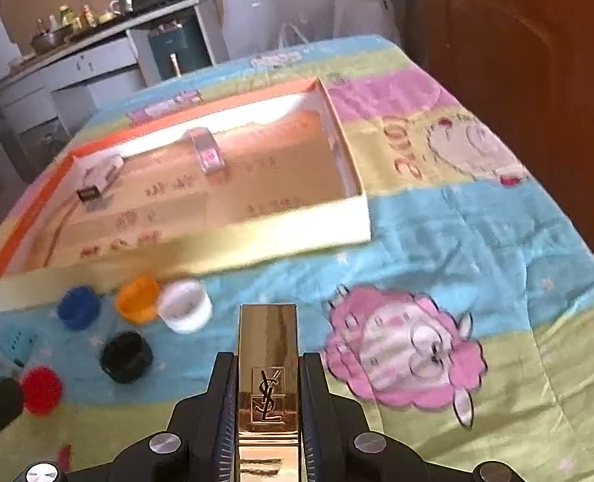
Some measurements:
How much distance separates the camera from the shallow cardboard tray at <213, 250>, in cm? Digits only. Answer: 24.1
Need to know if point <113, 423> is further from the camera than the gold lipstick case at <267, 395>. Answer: Yep.
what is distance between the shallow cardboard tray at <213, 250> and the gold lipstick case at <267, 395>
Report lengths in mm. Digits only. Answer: 146
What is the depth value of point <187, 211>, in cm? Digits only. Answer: 30.7
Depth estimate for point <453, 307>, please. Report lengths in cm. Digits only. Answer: 19.6
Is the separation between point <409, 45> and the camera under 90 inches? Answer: Yep.
